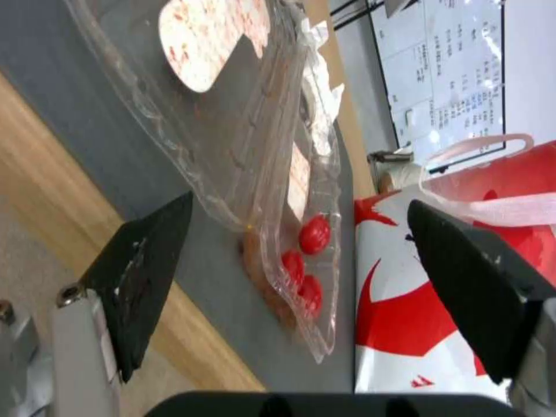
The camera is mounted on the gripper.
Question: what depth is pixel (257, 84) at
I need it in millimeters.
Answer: Around 221 mm.

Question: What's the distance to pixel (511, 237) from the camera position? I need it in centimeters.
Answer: Maybe 28.8 cm.

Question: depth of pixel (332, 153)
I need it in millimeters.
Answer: 324 mm, roughly.

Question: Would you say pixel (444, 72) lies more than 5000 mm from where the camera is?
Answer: No

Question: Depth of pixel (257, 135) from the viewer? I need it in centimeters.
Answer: 20.6 cm.

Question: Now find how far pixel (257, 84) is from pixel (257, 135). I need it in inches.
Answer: Straight line: 1.5 in.

